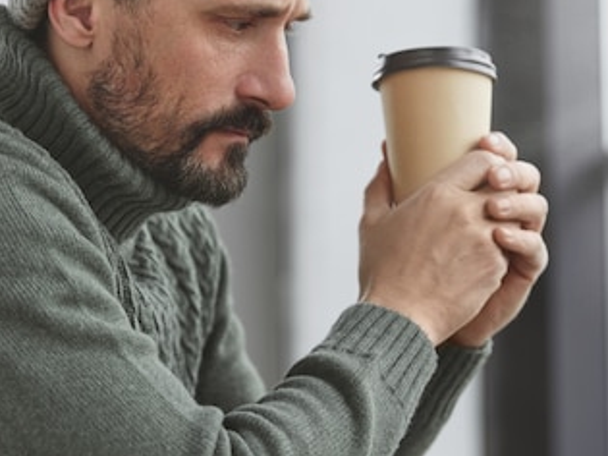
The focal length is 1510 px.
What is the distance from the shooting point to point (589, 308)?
2372 millimetres

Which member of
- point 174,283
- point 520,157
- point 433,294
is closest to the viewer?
point 433,294

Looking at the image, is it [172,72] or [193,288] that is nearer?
[172,72]

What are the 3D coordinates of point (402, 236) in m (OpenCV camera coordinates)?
(0.07, 0.01, 1.07)

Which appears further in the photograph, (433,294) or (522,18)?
(522,18)

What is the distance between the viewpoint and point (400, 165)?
117 centimetres

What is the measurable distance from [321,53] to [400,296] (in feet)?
5.24

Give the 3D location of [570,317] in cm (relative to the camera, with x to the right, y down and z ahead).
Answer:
(41, 14, 236)

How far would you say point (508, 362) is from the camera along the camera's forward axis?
2.41m

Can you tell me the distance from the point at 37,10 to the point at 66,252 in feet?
1.15

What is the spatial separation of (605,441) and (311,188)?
62cm

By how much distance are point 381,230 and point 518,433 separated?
1387 mm

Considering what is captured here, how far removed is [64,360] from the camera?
0.90 metres

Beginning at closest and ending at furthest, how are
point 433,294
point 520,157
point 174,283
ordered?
1. point 433,294
2. point 174,283
3. point 520,157

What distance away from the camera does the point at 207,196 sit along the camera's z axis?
3.87ft

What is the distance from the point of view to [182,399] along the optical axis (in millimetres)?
925

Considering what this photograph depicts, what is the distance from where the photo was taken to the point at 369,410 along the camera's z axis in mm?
959

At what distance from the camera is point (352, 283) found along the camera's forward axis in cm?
250

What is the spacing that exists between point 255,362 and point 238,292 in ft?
0.39

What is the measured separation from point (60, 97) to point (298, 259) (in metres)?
1.31

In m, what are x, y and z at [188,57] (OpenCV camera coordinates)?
(-0.09, -0.13, 1.16)

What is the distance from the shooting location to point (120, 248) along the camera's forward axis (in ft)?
4.09

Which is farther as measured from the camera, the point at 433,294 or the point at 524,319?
the point at 524,319
